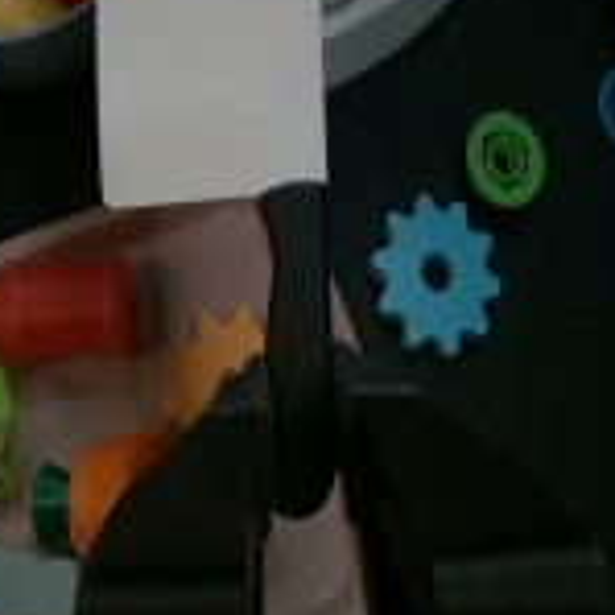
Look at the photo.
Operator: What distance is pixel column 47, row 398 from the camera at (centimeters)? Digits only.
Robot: 26
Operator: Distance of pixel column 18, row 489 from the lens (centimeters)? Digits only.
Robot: 24
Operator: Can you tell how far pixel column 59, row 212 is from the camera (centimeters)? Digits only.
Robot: 29
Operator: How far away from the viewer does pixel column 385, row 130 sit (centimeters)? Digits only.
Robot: 31
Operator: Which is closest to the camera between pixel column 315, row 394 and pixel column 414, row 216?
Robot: pixel column 315, row 394
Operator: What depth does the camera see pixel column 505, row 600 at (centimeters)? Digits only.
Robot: 7
